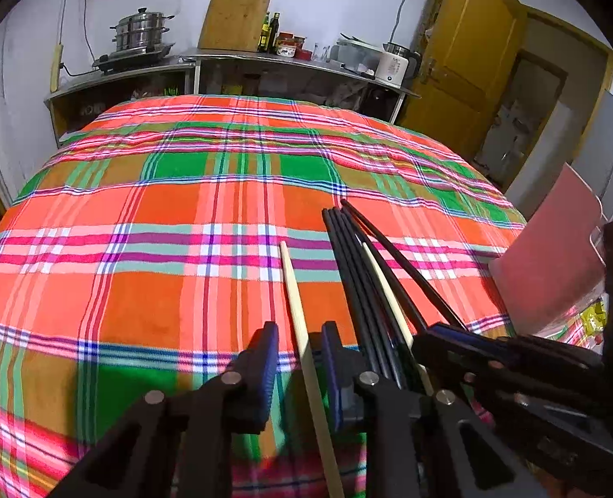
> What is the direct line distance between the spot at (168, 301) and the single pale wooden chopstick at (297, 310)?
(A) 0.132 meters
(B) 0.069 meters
B
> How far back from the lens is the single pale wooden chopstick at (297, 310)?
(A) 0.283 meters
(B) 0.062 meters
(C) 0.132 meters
C
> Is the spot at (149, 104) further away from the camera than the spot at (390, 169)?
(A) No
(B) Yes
B
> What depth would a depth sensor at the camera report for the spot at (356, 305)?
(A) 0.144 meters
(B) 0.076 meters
A
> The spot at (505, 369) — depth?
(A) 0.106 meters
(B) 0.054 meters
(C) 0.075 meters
C
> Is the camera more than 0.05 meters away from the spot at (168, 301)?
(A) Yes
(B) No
A
